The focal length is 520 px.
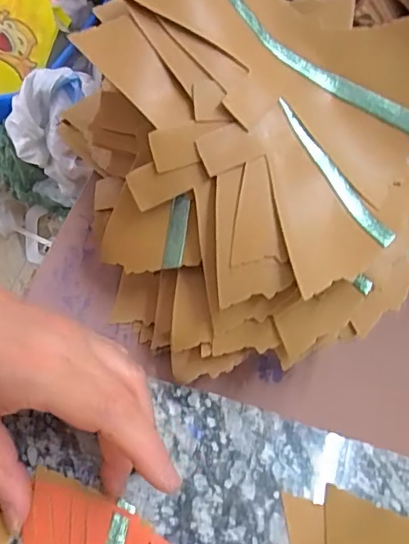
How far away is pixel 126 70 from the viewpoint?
0.26 m

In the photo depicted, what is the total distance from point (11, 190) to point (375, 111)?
3.124 feet

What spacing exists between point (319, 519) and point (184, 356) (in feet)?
0.33

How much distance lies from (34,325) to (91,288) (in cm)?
9.8

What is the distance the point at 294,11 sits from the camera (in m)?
0.30

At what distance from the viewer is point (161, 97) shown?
0.26 m

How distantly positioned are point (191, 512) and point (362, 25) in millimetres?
267

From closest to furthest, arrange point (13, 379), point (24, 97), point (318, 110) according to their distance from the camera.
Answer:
point (13, 379)
point (318, 110)
point (24, 97)

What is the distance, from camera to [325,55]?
0.988ft

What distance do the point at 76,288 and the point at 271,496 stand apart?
0.16 m

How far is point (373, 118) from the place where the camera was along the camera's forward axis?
0.930ft

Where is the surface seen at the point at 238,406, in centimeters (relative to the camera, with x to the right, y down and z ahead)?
(1.8, 7.2, 28.5)

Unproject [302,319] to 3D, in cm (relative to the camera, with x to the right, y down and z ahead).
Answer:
(4.6, 2.3, 26.0)

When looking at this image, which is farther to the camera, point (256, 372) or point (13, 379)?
point (256, 372)

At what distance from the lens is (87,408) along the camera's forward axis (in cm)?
20.9

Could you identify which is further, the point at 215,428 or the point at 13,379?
the point at 215,428

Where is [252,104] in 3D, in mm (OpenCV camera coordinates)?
(23, -85, 270)

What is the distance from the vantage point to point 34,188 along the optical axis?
102.7 cm

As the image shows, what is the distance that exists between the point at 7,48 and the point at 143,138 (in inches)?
40.11

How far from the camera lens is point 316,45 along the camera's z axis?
0.30 m

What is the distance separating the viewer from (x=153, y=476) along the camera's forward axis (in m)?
0.21

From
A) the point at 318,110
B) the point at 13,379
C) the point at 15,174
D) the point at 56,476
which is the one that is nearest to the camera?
the point at 13,379

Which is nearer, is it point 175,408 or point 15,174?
point 175,408
